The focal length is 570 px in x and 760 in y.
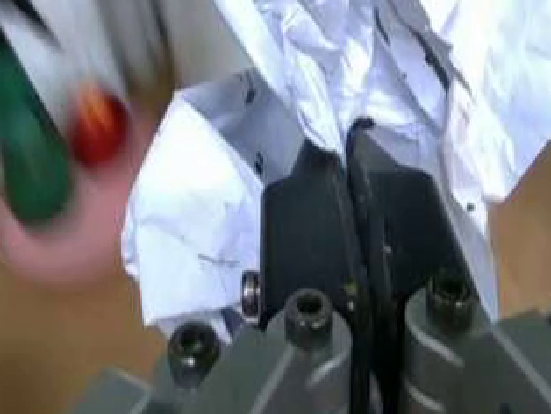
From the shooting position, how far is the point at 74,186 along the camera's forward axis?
0.646 metres

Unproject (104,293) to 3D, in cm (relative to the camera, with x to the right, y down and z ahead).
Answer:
(-17.8, 6.7, 59.6)

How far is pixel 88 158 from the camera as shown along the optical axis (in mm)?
657

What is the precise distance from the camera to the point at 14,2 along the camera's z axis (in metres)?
0.534

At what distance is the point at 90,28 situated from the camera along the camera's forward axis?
0.658m

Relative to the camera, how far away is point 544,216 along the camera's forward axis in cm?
58.6

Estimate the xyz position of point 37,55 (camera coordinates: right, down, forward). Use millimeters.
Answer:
(-252, -121, 594)

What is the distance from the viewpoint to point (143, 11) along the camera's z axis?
769 mm

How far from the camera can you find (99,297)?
595mm

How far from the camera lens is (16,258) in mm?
623

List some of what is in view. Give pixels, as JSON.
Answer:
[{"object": "crumpled white paper wad", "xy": [334, 65]}]
